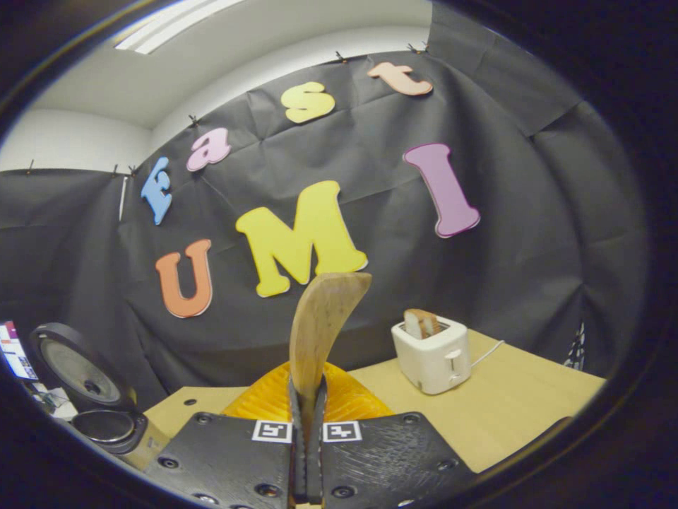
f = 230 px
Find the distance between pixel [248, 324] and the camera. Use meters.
Approx. 0.652 metres.
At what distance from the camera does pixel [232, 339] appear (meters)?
Approx. 0.652 metres.
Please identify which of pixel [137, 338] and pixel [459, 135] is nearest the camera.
Pixel [459, 135].
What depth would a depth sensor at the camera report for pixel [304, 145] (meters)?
Approx. 0.664 metres.
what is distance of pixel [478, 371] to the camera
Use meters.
Approx. 0.422 metres.
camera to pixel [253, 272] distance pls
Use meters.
Approx. 0.666 metres.
